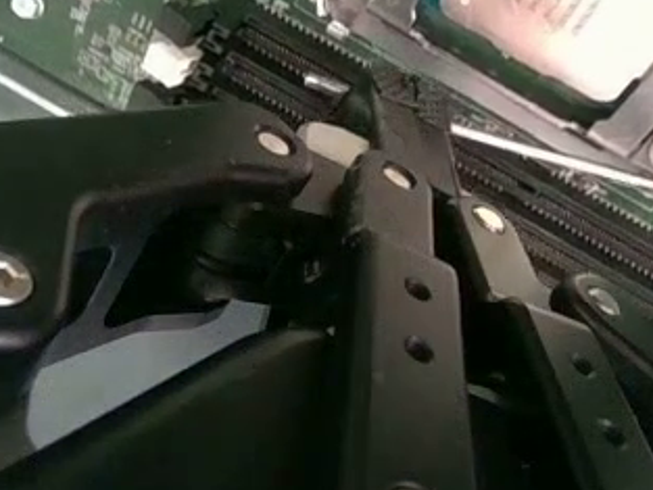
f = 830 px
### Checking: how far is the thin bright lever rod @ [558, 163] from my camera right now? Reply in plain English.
The thin bright lever rod @ [558, 163] appears at a camera distance of 17 centimeters.

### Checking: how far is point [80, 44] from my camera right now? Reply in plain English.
Point [80, 44] appears at a camera distance of 19 centimeters.

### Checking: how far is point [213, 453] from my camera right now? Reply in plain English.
Point [213, 453] appears at a camera distance of 7 centimeters.

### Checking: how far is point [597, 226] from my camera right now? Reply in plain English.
Point [597, 226] appears at a camera distance of 18 centimeters.

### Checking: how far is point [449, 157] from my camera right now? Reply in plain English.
Point [449, 157] appears at a camera distance of 14 centimeters.

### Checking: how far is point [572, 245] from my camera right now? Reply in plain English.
Point [572, 245] appears at a camera distance of 18 centimeters.

